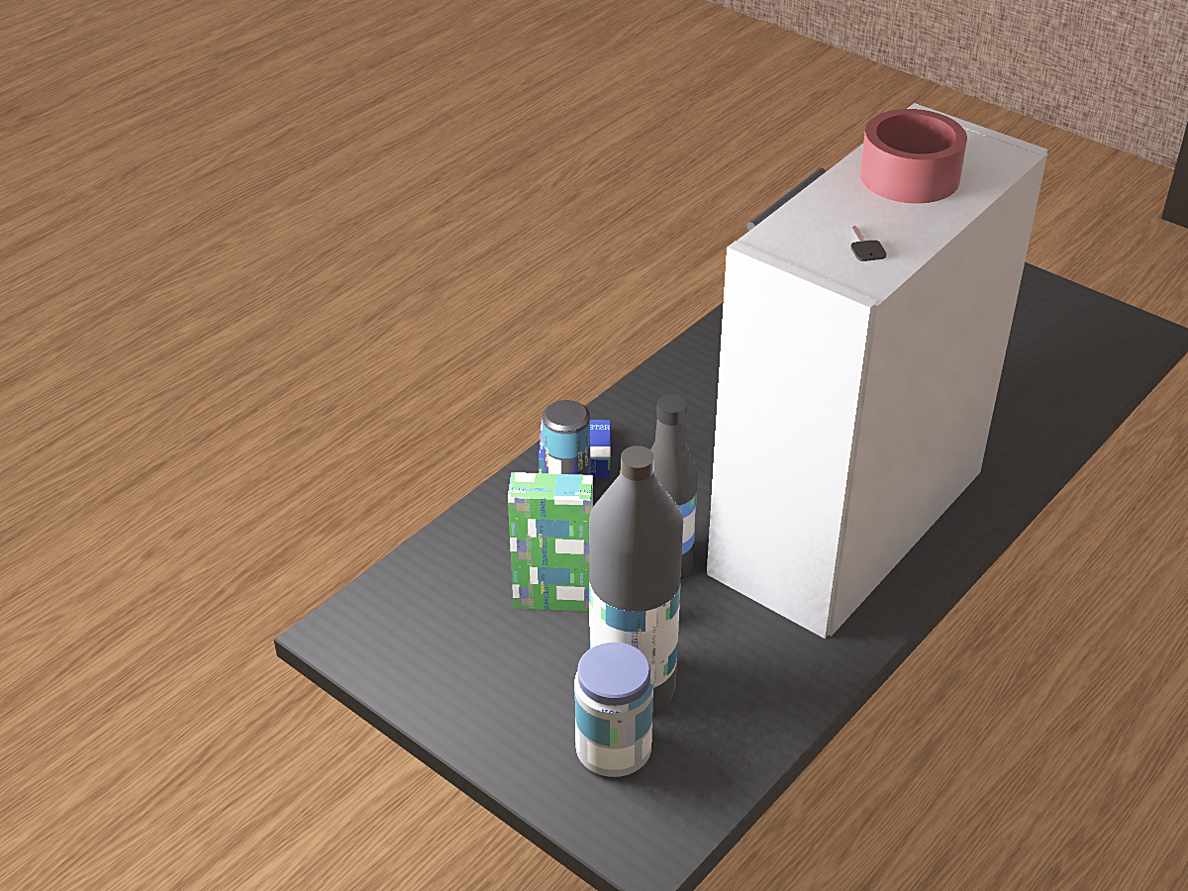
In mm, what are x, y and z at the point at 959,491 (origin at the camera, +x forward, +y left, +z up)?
(1832, -424, -53)

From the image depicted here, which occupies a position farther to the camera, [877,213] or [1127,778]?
[1127,778]

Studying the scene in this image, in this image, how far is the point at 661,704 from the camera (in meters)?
1.594

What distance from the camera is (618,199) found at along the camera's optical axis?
4.008m

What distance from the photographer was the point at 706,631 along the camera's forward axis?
1679mm

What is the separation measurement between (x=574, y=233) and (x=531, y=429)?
750mm

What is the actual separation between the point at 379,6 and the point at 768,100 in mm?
1289

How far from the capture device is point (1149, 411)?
132.57 inches

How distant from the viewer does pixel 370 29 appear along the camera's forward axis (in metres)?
4.728

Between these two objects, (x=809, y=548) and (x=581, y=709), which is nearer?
(x=581, y=709)

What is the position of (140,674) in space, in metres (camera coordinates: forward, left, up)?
(2.822, 0.811, -0.410)

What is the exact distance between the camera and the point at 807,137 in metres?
4.240

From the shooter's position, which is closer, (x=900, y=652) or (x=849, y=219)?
(x=849, y=219)

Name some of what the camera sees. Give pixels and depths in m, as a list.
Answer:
- box (549,540): 1.633 m
- key (866,247): 1.454 m

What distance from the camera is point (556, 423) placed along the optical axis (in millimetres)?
1730

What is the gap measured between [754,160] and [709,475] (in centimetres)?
243.1

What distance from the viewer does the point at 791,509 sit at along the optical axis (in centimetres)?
159.5

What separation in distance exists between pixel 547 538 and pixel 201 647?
1.432 meters
